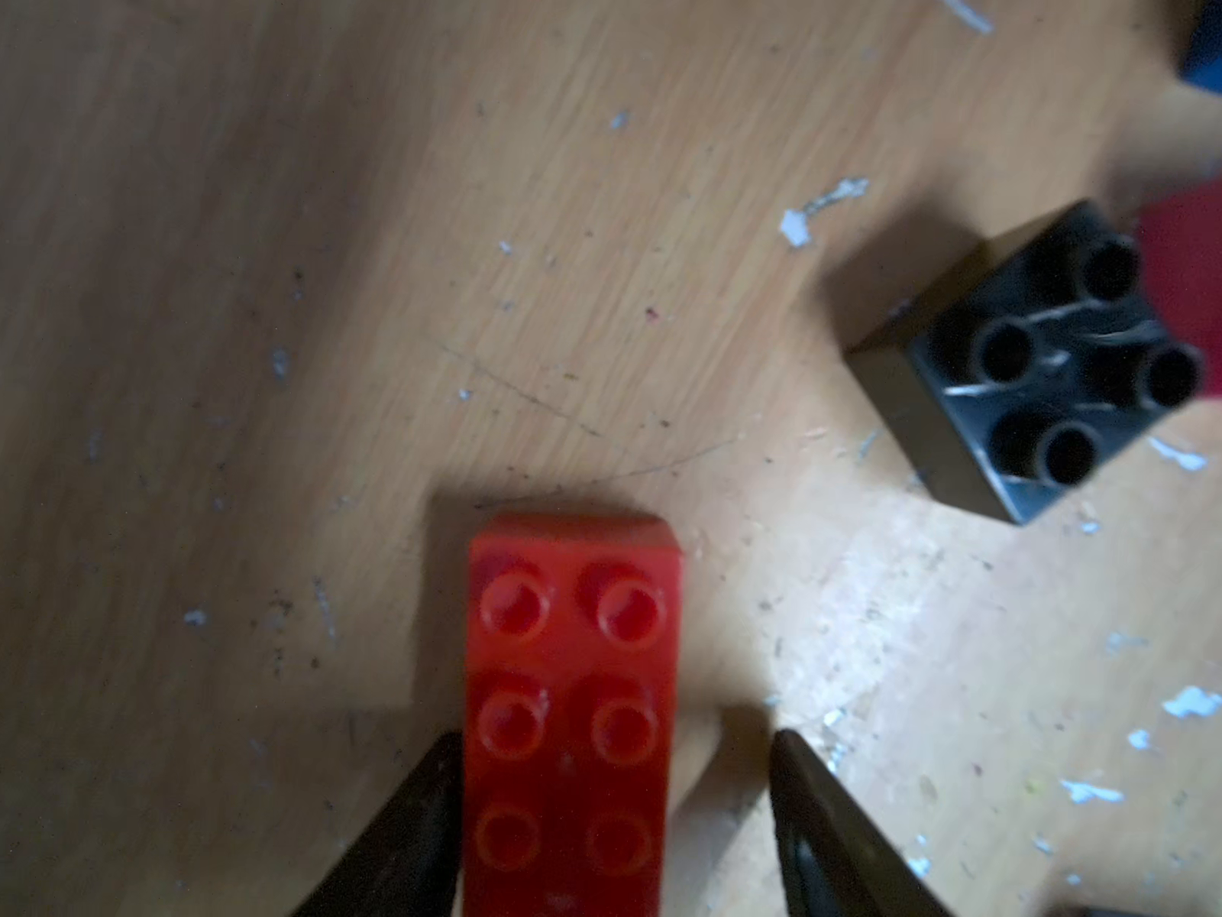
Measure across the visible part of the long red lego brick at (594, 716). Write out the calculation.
Actual size ≈ 3.0 cm
Edge pixels: (466, 713), (673, 719)
Size in pixels = √((673 - 466)² + (719 - 713)²) = 207 px
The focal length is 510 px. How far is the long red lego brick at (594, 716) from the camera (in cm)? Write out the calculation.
Distance from the camera = focal length × actual size / size in pixels = 510 × 3.0 / 207 = 7.4 cm
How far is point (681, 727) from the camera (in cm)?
9.6
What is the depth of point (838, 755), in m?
0.098
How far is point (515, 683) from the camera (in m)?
0.073
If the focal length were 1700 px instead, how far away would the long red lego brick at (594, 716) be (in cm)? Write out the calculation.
Distance from the camera = focal length × actual size / size in pixels = 1700 × 3.0 / 207 = 24.6 cm
